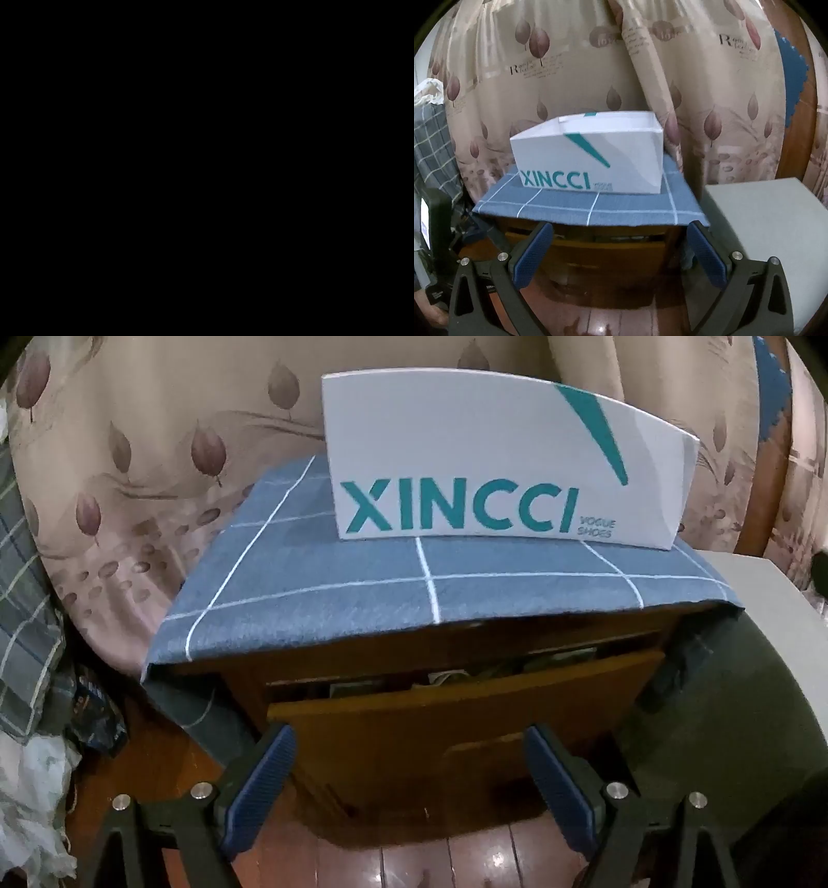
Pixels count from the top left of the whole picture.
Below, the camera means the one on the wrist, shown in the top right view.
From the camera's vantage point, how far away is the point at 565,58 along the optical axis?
1.351ft

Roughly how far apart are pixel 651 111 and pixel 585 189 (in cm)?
26.8

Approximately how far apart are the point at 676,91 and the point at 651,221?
414 millimetres

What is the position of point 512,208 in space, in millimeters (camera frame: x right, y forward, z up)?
(-195, 238, -60)

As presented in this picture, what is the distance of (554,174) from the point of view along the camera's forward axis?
282 millimetres

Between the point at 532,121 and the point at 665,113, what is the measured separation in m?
0.524

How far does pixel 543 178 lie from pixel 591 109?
348mm

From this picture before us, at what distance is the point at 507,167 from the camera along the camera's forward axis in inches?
22.77

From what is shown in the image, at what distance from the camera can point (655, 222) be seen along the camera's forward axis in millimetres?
210

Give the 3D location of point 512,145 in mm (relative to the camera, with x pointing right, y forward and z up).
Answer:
(-219, 265, 59)

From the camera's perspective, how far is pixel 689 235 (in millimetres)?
98

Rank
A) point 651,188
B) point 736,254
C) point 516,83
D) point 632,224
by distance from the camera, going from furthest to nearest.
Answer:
point 516,83 → point 651,188 → point 632,224 → point 736,254

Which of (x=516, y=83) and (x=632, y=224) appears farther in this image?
(x=516, y=83)

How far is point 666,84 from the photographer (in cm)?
33.7

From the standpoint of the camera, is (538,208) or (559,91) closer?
(538,208)

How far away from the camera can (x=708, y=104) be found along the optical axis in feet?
1.226

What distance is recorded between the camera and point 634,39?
0.275 metres
